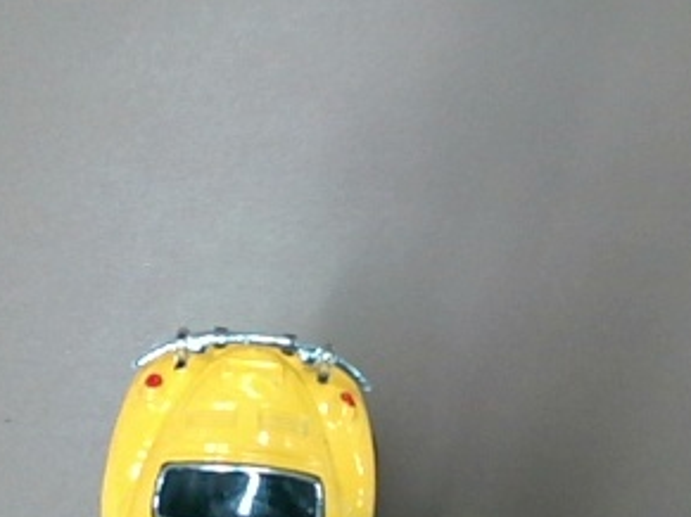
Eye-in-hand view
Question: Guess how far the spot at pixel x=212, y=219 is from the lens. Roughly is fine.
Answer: 0.34 m

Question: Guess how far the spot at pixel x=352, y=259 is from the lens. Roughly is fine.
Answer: 0.34 m

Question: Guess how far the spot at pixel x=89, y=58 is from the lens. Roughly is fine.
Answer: 0.34 m

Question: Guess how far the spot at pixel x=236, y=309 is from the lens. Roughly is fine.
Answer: 0.34 m

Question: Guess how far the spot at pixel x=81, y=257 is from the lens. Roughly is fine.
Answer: 0.34 m

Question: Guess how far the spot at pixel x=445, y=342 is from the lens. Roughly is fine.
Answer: 0.34 m

